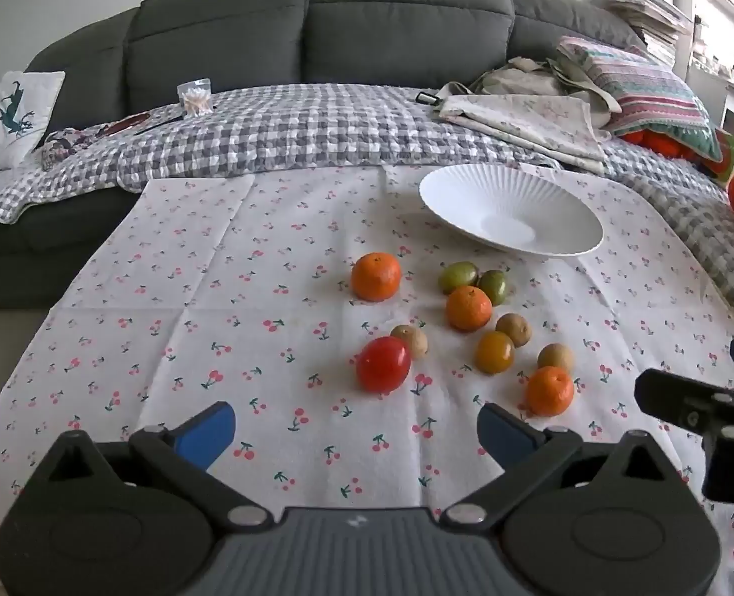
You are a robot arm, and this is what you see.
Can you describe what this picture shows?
A black gripper faces a cherry-print cloth with small colourful fruits and a white ribbed bowl on it, in front of a dark grey sofa with a checkered cover.

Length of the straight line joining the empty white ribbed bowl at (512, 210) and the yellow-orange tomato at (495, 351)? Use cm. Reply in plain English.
Looks like 25.1 centimetres.

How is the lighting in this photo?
Soft, fairly even indoor light

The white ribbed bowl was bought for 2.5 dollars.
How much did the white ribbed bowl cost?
2.5 dollars

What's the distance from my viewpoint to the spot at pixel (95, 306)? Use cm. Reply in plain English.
About 31.5 centimetres.

